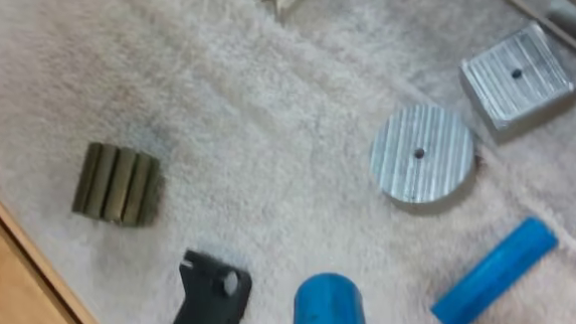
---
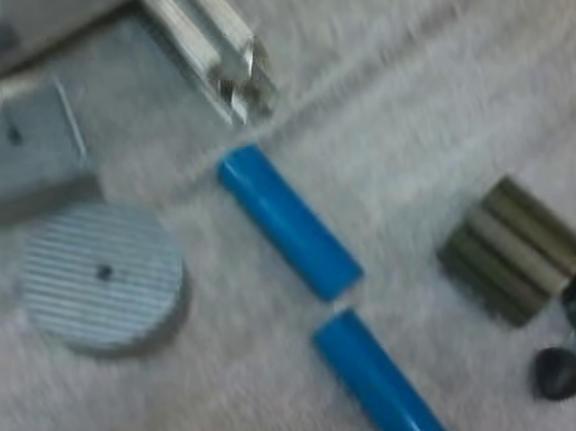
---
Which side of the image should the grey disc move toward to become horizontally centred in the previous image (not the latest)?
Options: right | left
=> left
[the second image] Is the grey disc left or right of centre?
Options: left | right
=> left
